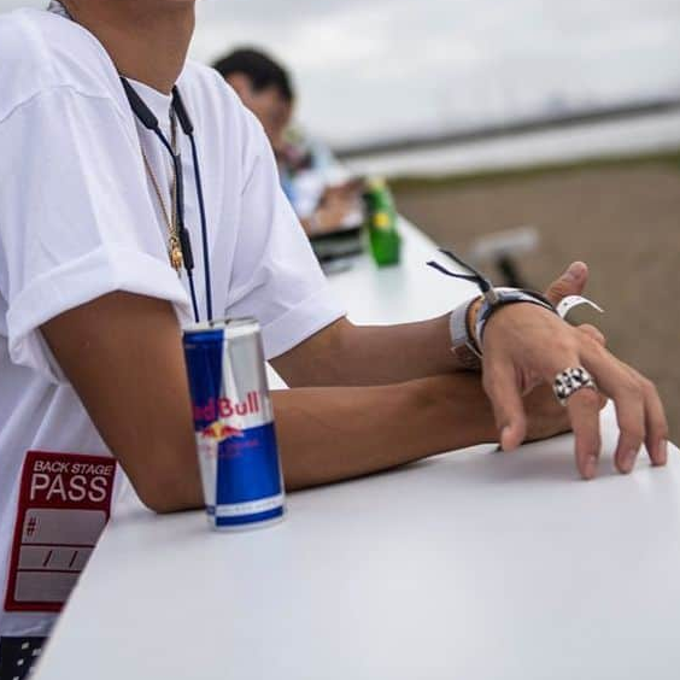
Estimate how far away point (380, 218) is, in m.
4.070
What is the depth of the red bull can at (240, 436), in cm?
131.6
